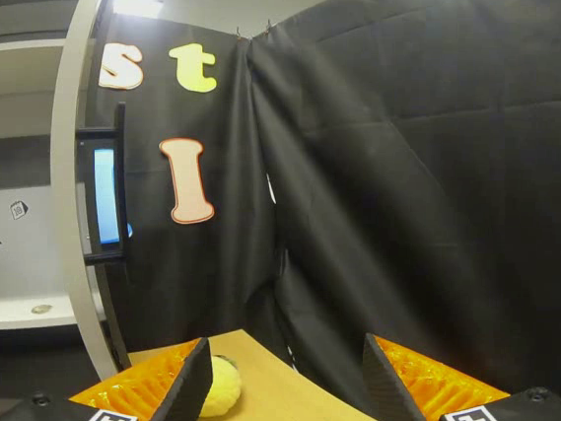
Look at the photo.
3D dist the spot at (233, 276) to the spot at (215, 220) (centimetres) = 23.1
the spot at (233, 276) range from camera (centimetres) = 106.3
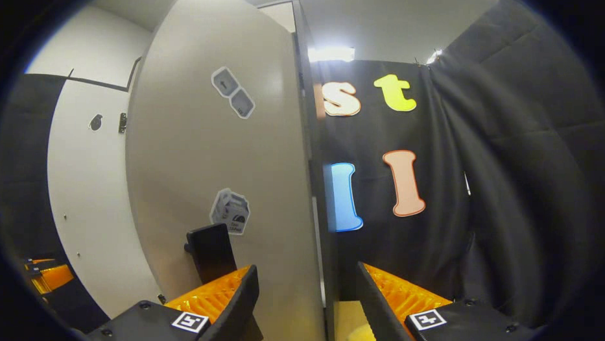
3D dist the spot at (478, 212) to the spot at (361, 252) (centimetres) = 55.7
the spot at (415, 139) range from camera (centimetres) = 82.5
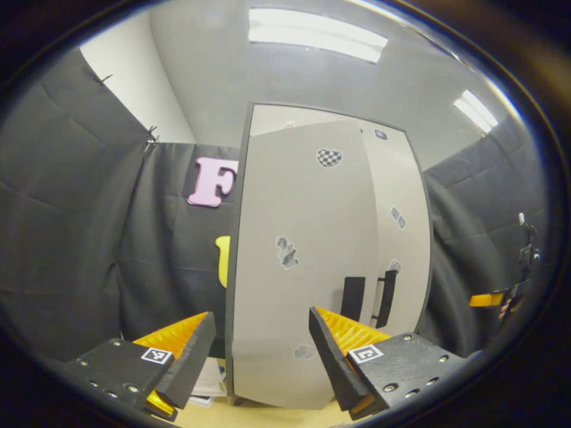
3D dist the spot at (236, 82) to the spot at (391, 255) (centimetres) = 225.1
the spot at (244, 99) range from camera (centimetres) = 187.7
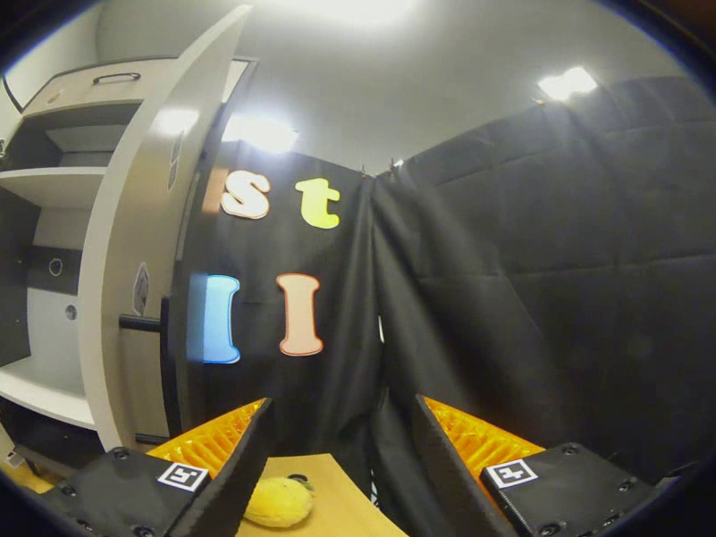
3D dist the spot at (515, 236) to the spot at (419, 323) (centimetres) = 44.5
the spot at (300, 451) range from camera (centimetres) = 80.4
